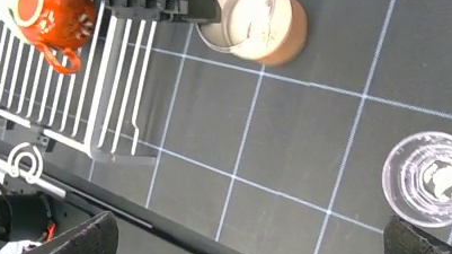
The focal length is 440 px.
Which way would a fan aimed from the mug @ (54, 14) at the cup push the air, left or right as seen by the camera? right
To correct an aim that landed on the mug when the cup was the target, which way in the image should it move, right or left? right
